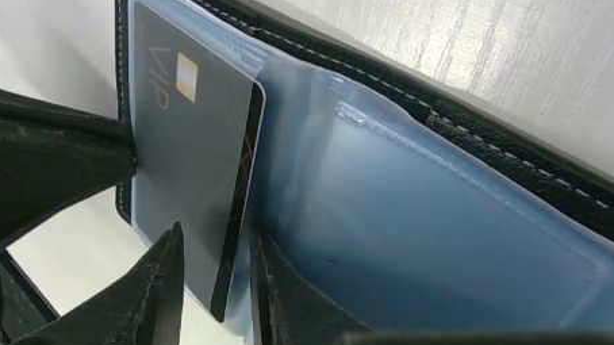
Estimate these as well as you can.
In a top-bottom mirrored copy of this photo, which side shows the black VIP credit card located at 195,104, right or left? Left
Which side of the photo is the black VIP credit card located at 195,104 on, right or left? Left
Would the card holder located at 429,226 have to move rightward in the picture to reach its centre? No
